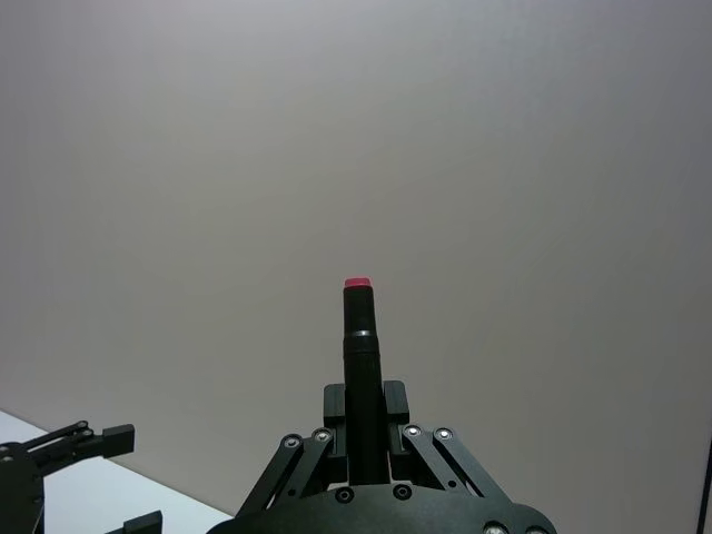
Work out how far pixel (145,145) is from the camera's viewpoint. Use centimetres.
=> Roughly 53.4 cm from the viewpoint.
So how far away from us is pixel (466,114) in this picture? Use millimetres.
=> I'd estimate 377 mm.
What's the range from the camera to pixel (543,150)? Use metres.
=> Around 0.353 m.
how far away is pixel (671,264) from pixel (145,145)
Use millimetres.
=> Roughly 554 mm.
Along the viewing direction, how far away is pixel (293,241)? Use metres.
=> It's roughly 0.460 m from the lens.
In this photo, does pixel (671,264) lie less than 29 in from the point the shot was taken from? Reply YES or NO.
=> YES
